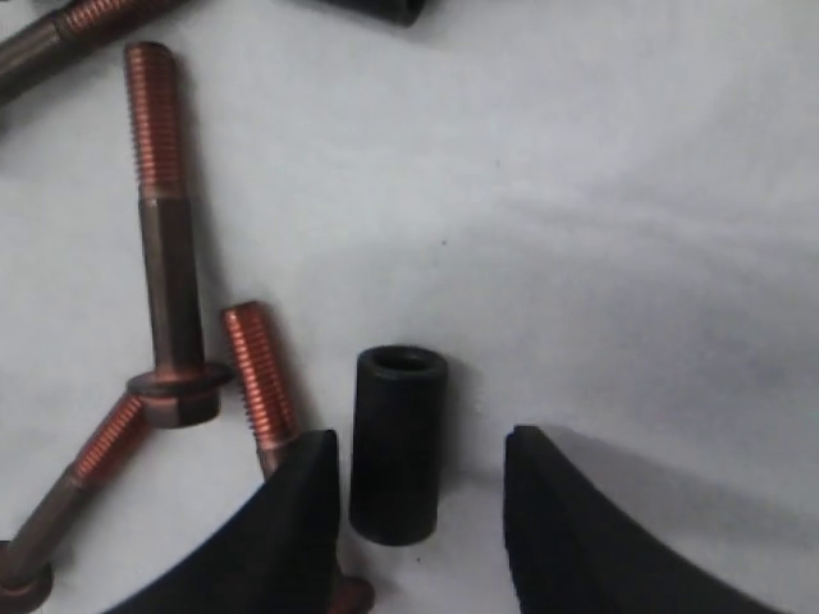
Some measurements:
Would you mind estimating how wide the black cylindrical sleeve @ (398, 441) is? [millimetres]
16 millimetres
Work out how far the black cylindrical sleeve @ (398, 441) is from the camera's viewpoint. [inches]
4.2 inches
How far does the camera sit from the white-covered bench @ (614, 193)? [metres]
0.108 metres
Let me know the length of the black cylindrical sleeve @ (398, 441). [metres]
0.036 metres
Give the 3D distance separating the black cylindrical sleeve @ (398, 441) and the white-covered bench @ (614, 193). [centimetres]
5.7 centimetres
